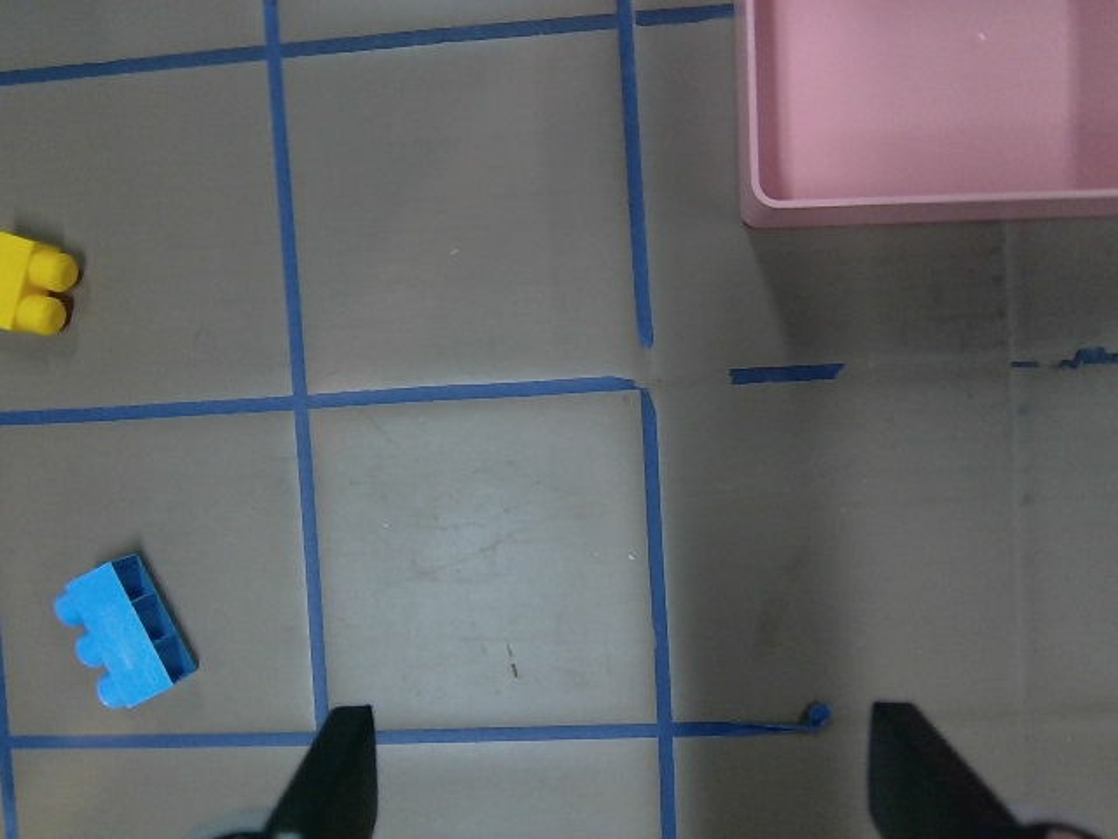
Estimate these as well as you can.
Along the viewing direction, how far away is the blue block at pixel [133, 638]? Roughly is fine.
0.54 meters
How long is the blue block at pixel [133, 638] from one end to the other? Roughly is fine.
0.09 meters
